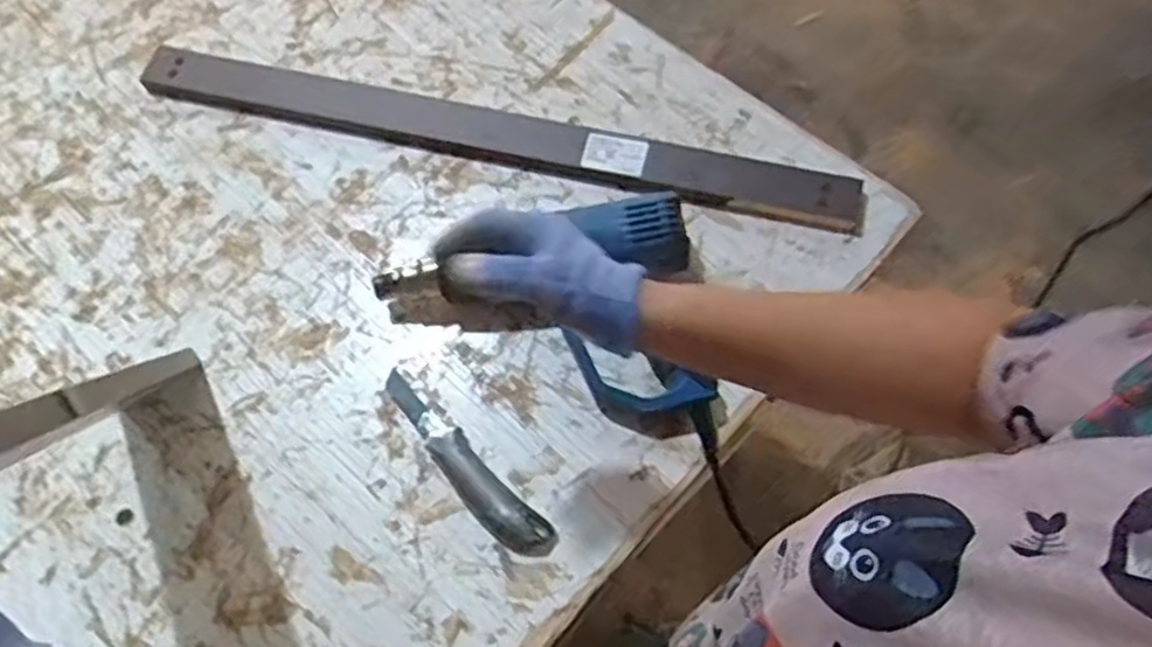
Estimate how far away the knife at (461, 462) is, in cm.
70.7
